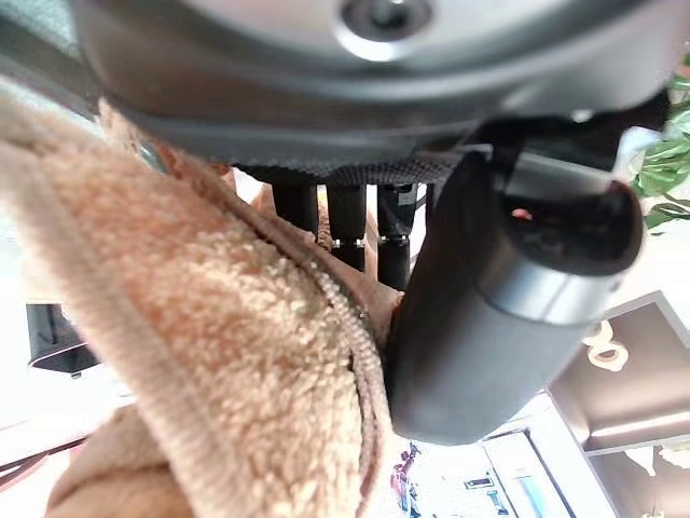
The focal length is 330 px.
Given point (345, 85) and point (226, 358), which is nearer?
point (345, 85)

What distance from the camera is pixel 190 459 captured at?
0.203 feet

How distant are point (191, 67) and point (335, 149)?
0.025 metres

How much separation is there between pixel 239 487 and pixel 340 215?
3.58 inches

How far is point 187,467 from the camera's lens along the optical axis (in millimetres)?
61

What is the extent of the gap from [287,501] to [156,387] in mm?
35

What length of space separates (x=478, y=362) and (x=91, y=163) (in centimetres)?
9.2

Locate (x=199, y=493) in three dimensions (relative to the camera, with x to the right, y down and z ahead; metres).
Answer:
(-0.030, 0.041, 0.061)

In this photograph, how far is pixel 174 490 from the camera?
0.062 m

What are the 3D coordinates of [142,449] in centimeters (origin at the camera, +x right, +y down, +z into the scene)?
(-4.5, 3.6, 6.7)

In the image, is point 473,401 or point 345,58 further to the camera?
point 473,401

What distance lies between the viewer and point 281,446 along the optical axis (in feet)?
0.236

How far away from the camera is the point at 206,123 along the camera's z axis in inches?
2.22

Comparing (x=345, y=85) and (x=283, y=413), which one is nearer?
(x=345, y=85)

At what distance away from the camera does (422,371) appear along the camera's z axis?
0.077m

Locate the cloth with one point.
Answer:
[194,355]

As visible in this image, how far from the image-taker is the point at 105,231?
0.224ft

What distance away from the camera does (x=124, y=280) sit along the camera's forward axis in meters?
0.067
